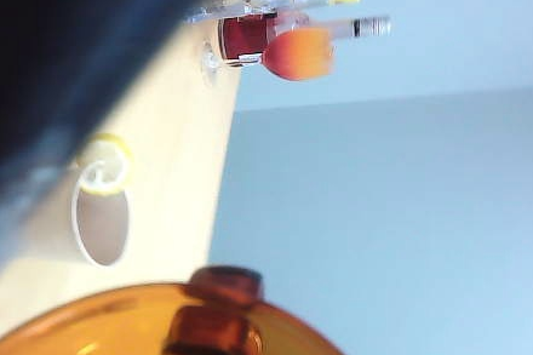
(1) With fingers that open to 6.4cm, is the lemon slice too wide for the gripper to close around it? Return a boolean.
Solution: false
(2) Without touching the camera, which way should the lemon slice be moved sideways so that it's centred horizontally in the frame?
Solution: right
